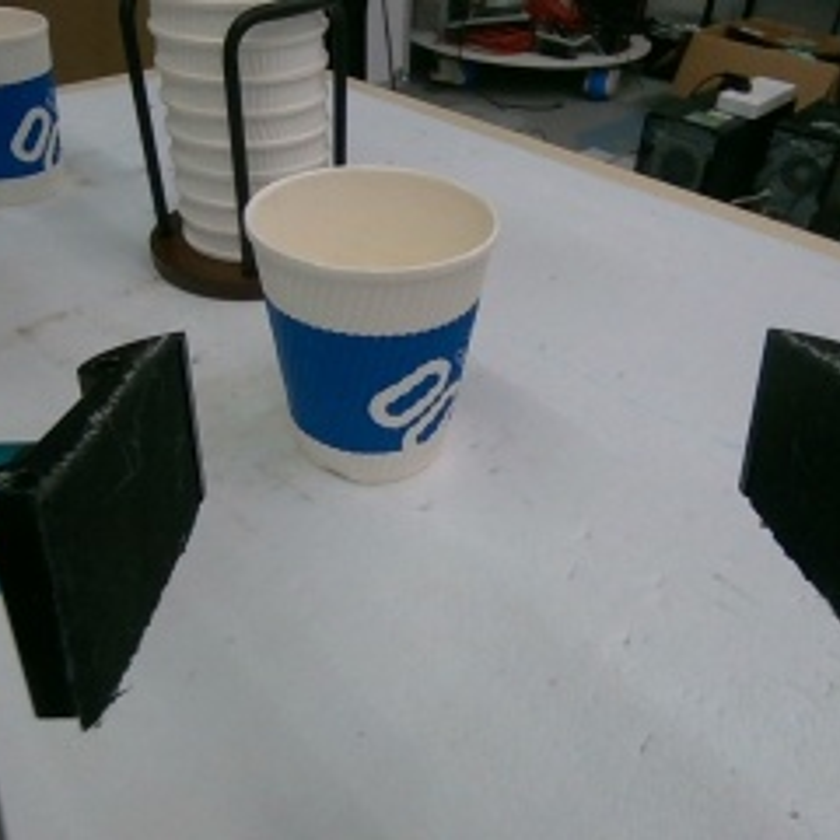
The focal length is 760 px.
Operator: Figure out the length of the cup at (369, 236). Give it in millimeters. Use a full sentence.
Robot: Measured end to end, the cup at (369, 236) is approximately 104 mm.
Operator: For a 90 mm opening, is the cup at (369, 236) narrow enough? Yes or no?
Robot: yes
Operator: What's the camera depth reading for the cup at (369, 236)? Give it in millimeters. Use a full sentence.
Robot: The cup at (369, 236) lies at roughly 273 mm from the camera.
